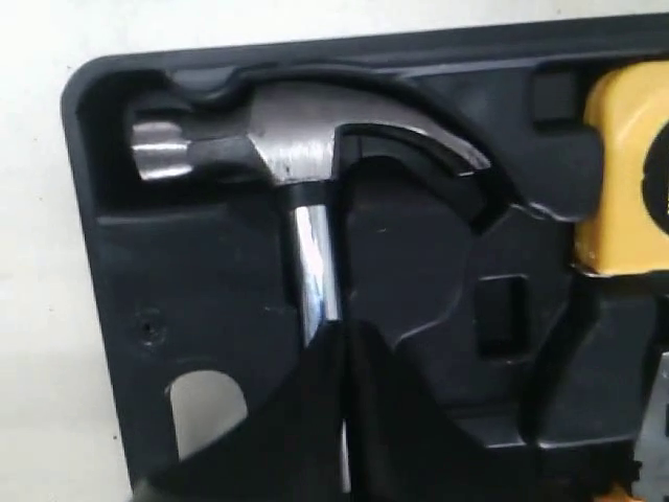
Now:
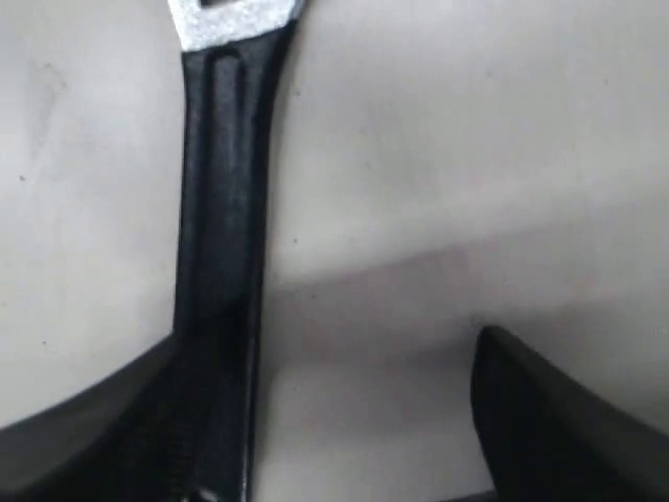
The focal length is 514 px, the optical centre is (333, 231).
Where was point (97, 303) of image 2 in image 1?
out of view
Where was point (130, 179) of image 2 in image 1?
out of view
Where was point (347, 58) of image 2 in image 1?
out of view
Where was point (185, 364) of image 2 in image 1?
on the gripper
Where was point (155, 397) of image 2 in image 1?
on the gripper
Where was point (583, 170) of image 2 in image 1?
out of view
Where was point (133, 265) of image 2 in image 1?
out of view
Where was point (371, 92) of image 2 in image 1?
out of view
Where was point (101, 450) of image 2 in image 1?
on the gripper
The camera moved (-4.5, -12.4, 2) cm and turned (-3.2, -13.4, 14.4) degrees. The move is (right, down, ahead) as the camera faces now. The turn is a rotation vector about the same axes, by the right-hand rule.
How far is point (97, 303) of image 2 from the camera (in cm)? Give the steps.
In image 1: out of view, so can't triangulate
Depth by eye ≈ 13.8 cm
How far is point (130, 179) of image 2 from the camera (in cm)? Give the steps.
In image 1: out of view, so can't triangulate
Depth by eye ≈ 12.6 cm
